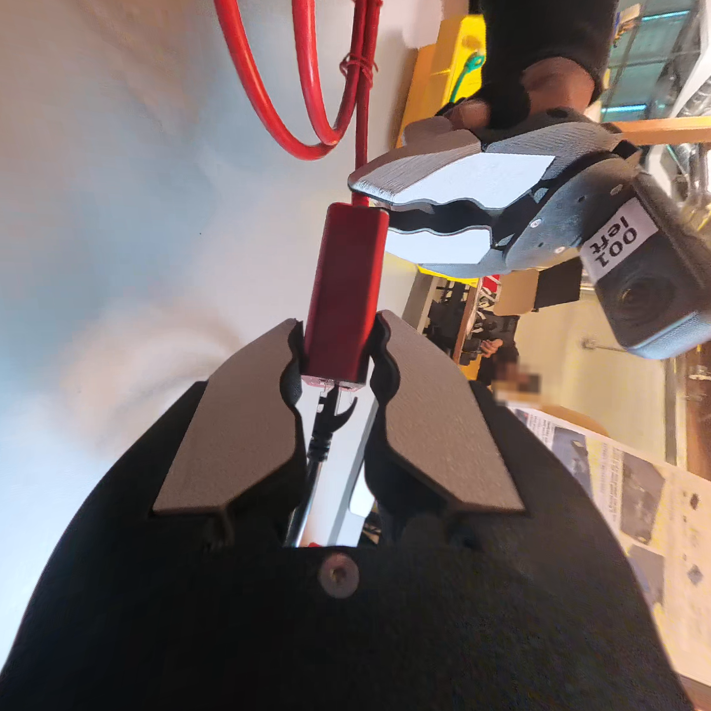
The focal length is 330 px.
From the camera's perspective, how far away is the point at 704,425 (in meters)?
3.464

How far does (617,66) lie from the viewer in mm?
4561

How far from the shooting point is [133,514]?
6.1 cm

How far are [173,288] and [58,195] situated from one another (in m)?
0.056

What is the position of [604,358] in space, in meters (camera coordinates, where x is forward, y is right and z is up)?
(4.569, 3.272, -0.020)

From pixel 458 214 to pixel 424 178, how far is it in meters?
0.047

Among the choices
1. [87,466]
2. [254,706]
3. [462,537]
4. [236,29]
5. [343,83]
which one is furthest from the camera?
[343,83]

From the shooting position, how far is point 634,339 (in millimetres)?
164

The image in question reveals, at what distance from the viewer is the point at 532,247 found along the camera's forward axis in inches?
7.87

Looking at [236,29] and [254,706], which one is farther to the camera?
[236,29]

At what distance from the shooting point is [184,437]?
0.248 ft

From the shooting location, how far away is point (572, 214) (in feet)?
0.600

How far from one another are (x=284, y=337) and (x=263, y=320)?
126mm

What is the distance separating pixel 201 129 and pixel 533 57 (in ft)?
0.602

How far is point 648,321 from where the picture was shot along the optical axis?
0.523ft

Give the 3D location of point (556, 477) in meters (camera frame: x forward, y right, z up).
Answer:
(0.071, 0.041, -0.025)

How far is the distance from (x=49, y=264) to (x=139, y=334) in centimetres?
4.4

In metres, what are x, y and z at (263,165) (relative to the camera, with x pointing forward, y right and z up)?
(0.194, -0.056, 0.116)

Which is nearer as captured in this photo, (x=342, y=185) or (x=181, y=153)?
(x=181, y=153)

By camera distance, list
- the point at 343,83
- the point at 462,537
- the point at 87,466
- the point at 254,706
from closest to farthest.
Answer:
1. the point at 254,706
2. the point at 462,537
3. the point at 87,466
4. the point at 343,83

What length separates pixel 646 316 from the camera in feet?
0.526

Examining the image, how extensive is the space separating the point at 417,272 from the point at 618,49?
635.5cm

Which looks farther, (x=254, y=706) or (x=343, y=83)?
(x=343, y=83)
